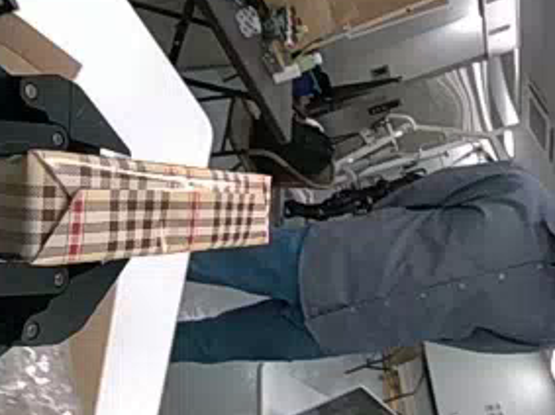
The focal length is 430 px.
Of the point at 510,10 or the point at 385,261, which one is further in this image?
the point at 510,10

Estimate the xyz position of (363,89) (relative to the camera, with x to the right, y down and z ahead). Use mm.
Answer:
(960, -1317, 4657)

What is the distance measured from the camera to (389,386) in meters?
4.54

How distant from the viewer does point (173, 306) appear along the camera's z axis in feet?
1.98

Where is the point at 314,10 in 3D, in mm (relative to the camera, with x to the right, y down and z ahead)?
(156, -821, 1751)

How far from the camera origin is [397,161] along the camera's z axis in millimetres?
3954

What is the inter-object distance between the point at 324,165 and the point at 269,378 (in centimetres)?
131.6

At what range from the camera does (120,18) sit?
2.205ft

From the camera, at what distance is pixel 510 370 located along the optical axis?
8250 millimetres

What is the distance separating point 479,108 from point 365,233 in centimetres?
421.4

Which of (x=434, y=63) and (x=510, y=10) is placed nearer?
(x=510, y=10)

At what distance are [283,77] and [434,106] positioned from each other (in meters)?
3.45

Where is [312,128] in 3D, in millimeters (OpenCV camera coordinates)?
(183, -406, 2168)

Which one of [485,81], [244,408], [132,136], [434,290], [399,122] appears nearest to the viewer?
[132,136]

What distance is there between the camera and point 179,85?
0.79 meters

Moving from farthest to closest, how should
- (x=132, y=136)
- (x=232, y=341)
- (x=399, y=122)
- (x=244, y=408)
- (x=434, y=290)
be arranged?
(x=399, y=122), (x=244, y=408), (x=232, y=341), (x=434, y=290), (x=132, y=136)

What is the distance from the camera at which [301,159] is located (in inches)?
81.71

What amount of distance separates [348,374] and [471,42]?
366.6cm

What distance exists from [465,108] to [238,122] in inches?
136.95

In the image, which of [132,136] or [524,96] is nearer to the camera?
[132,136]

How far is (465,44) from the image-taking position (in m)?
4.35

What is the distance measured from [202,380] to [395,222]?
1.41 m

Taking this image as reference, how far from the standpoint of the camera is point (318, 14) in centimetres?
176.9
